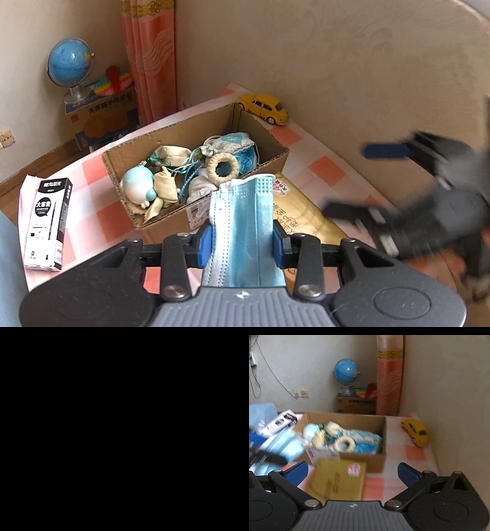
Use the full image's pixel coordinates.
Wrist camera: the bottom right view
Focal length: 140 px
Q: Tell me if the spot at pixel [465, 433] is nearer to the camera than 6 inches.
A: no
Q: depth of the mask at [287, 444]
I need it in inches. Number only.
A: 6.1
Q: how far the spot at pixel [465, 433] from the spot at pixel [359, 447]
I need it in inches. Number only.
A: 8.9
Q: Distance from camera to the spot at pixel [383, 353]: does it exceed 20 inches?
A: yes
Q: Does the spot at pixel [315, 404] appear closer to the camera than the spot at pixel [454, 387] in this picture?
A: no
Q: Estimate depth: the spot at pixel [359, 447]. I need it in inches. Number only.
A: 12.1
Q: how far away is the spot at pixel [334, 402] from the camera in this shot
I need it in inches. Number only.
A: 52.6
